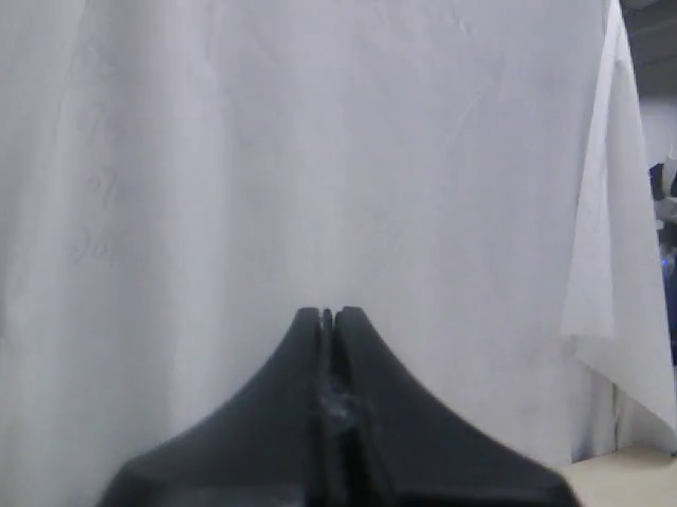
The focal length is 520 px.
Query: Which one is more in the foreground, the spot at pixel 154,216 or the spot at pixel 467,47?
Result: spot at pixel 154,216
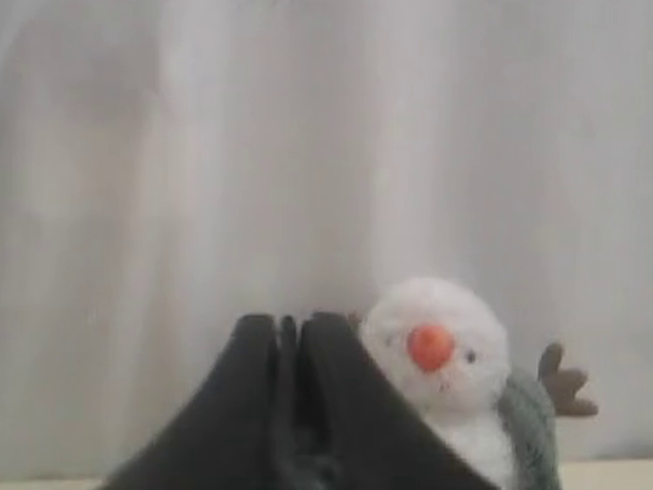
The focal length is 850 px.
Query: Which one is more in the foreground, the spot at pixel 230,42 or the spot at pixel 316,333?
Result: spot at pixel 316,333
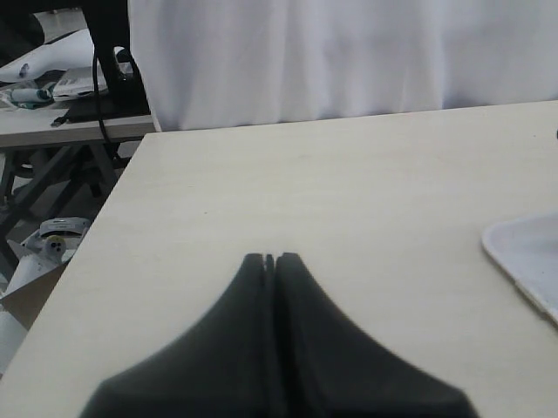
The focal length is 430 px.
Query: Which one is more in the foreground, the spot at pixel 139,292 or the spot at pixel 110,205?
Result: spot at pixel 139,292
